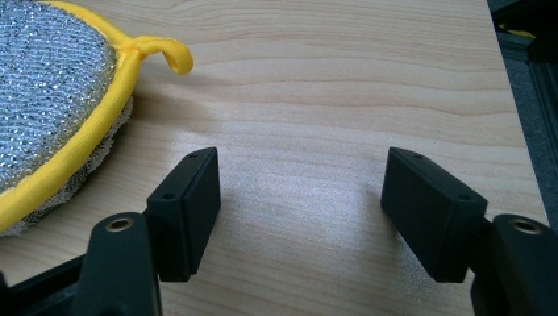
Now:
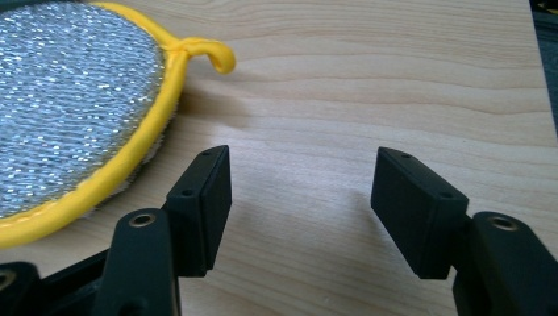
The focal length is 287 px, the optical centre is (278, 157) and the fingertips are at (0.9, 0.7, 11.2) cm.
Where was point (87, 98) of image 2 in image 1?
[21, 97]
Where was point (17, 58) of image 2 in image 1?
out of view
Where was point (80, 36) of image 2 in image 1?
[20, 33]
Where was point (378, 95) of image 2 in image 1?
[346, 97]
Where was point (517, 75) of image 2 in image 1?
[483, 78]
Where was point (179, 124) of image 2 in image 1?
[133, 129]
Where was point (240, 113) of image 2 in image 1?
[201, 118]
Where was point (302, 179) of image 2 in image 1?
[266, 186]
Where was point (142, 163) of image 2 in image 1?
[88, 172]
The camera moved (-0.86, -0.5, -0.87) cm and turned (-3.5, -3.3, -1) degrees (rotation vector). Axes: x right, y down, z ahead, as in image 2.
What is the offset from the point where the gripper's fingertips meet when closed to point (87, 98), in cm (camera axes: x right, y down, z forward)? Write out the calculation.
Same point in image 1: (21, 97)
Lens distortion: small
Without the rotation = (21, 97) rotated by (3.5, 3.3, 1) degrees = (47, 78)
Parallax in x = 47 - 87 = -40 px
Pixels from centre = 47 - 278 = -231 px
Depth = (focal length * move right - pixels from centre * move ahead) / parallax = (287 * (-0.86) - (-231) * (-0.87)) / (-40) = (-246.82 - 200.97) / (-40) = -447.79 / (-40) = 11.2 cm
Right of the camera = (x - centre x) * depth / focal length = (87 - 278) * 11.2 / 287 = -7.5 cm
Down from the camera = (y - centre y) * depth / focal length = (98 - 157) * 11.2 / 287 = -2.3 cm
Offset = (right, down, depth) - fingertips = (-7.5, -2.3, 11.2) - (0.9, 0.7, 11.2) = (-8.4, -3.0, 0.0) cm
Between the fingers? no
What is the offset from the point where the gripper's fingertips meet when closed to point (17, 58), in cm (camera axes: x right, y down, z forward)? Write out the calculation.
Same point in image 1: out of view, so can't triangulate
Estimated depth ~ 11.9 cm
Right of the camera = (x - centre x) * depth / focal length = (17 - 278) * 11.9 / 287 = -10.8 cm
Down from the camera = (y - centre y) * depth / focal length = (58 - 157) * 11.9 / 287 = -4.1 cm
Offset = (right, down, depth) - fingertips = (-10.8, -4.1, 11.9) - (0.9, 0.7, 11.2) = (-11.7, -4.8, 0.7) cm
Between the fingers? no
